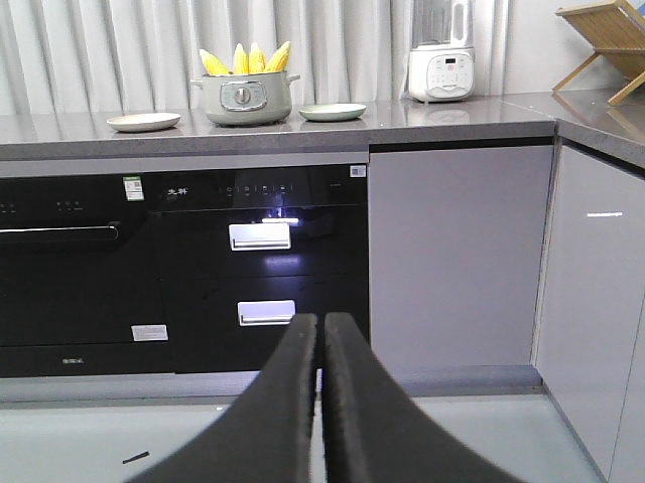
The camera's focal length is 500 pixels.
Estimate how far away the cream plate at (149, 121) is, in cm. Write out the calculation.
True span: about 17.5 cm
Edges: (110, 125), (178, 119)
Span in the image = sqrt((178 - 110)^2 + (125 - 119)^2) = 68 px
Depth = focal length * true span / span in the image = 500 * 17.5 / 68 = 128.7 cm
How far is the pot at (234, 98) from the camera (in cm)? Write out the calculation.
True span: about 23.8 cm
Edges: (202, 100), (290, 97)
Span in the image = sqrt((290 - 202)^2 + (100 - 97)^2) = 88 px
Depth = focal length * true span / span in the image = 500 * 23.8 / 88 = 135.2 cm
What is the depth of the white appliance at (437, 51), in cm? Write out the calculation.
True span: about 19.5 cm
Edges: (411, 51), (474, 51)
Span in the image = 474 - 411 = 63 px
Depth = focal length * true span / span in the image = 500 * 19.5 / 63 = 154.8 cm
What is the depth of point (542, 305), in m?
1.386
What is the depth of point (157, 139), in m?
1.255
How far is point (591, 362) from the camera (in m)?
1.114
